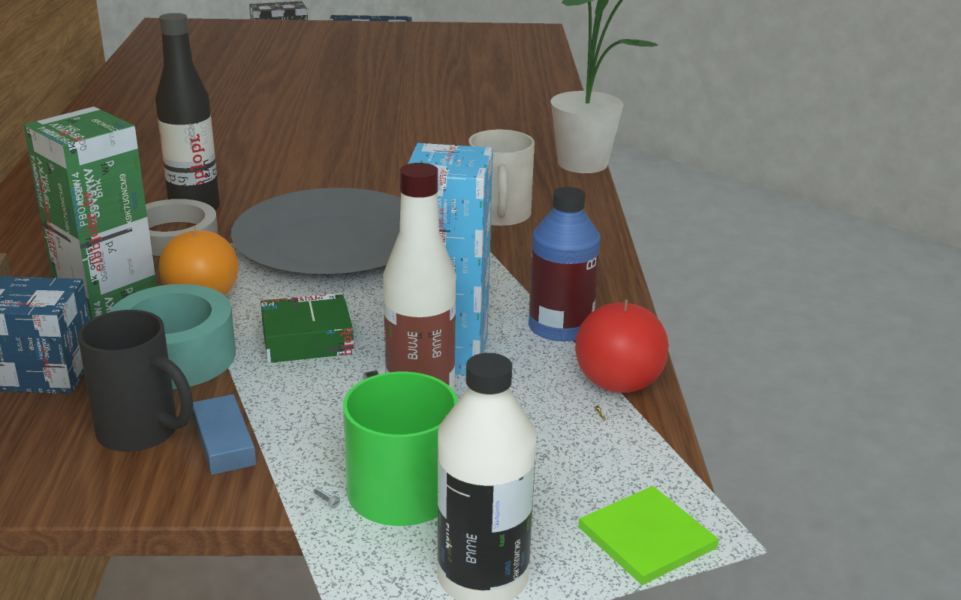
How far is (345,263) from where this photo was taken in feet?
4.026

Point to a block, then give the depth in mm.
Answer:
(223,434), 925 mm

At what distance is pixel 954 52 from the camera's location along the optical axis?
3.258m

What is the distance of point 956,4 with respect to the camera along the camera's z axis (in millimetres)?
3204

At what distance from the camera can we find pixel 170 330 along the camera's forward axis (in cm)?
109.0

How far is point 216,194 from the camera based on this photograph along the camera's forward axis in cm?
134.8

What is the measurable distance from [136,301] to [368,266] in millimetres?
251

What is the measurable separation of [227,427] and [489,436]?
0.301 m

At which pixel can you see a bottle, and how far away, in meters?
(185, 119), 1.277 meters

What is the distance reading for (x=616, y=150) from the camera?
4.107m

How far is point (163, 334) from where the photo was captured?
3.012ft

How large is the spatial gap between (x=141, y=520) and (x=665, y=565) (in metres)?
0.397

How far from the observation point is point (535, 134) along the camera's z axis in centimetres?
159.6

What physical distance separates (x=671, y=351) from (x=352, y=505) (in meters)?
2.102

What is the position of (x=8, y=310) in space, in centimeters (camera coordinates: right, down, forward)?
(-40.8, 0.9, 97.1)

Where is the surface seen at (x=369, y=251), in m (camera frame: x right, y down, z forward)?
(-0.124, -0.054, 1.254)

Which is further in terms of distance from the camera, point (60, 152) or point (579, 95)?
point (579, 95)

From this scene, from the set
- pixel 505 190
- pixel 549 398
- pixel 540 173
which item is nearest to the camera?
pixel 549 398
